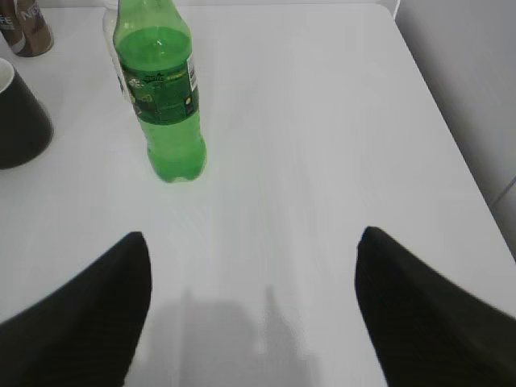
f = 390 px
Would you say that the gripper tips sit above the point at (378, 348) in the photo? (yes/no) Yes.
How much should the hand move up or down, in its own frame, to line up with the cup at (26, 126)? Down 4.4 centimetres.
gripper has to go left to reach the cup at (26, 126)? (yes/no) Yes.
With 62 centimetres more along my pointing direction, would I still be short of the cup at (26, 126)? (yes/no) No.
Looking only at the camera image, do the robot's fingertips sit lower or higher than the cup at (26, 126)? Lower.
